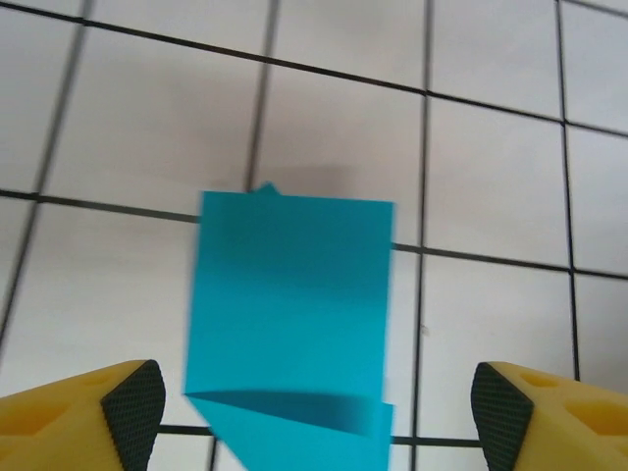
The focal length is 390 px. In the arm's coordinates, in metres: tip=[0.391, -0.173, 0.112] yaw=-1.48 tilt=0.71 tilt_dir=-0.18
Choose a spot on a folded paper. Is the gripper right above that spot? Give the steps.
Folded paper: pixel (289, 295)
Where the gripper would land: (272, 353)
Offset right in the picture ≈ 0.006 m
Offset up in the picture ≈ 0.027 m
Picture right, in the arm's axes = (cos(yaw), sin(yaw)) = (cos(-1.48), sin(-1.48)) = (0.091, -0.996)
Picture up, in the arm's axes = (-sin(yaw), cos(yaw)) = (0.996, 0.091)
Move = offset right × picture right + offset up × picture up = 0.006 × (0.091, -0.996) + 0.027 × (0.996, 0.091) = (0.027, -0.004) m
New position = tip + move = (0.391, -0.173) + (0.027, -0.004) = (0.418, -0.177) m
Length of the move = √(0.027² + (-0.004)²) = 0.027 m
Lined up (within 0.02 m)? 0.027 ≥ 0.02, so no
